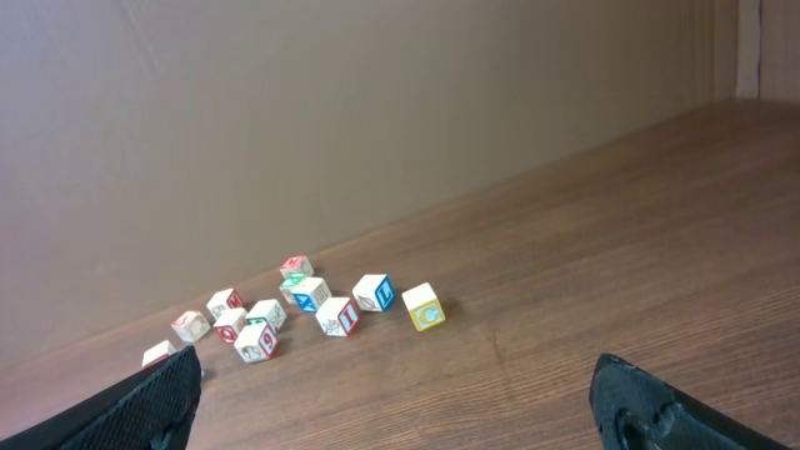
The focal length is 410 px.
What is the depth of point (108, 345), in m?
0.625
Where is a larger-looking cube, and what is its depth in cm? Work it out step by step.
Pixel: (373, 291)
Opposite edges: (353, 293), (394, 293)
Size in pixels = 394 − 353 = 41 px
Actual size ≈ 4.5 cm
Depth = focal length × actual size ÷ size in pixels = 410 × 4.5 ÷ 41 = 45.0 cm
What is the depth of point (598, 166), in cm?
55.7
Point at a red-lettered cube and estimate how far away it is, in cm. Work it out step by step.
Pixel: (229, 325)
Opposite edges: (221, 336), (243, 307)
Size in pixels = √((243 − 221)² + (336 − 307)²) = 36 px
Actual size ≈ 4.2 cm
Depth = focal length × actual size ÷ size in pixels = 410 × 4.2 ÷ 36 = 47.8 cm
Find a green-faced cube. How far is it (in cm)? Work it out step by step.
Pixel: (268, 313)
Opposite edges: (251, 309), (285, 317)
Size in pixels = √((285 − 251)² + (317 − 309)²) = 35 px
Actual size ≈ 4.1 cm
Depth = focal length × actual size ÷ size in pixels = 410 × 4.1 ÷ 35 = 48.0 cm
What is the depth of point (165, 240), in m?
0.626
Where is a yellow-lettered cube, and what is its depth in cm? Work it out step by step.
Pixel: (420, 300)
Opposite edges: (415, 287), (432, 325)
Size in pixels = √((432 − 415)² + (325 − 287)²) = 42 px
Actual size ≈ 3.9 cm
Depth = focal length × actual size ÷ size in pixels = 410 × 3.9 ÷ 42 = 38.1 cm
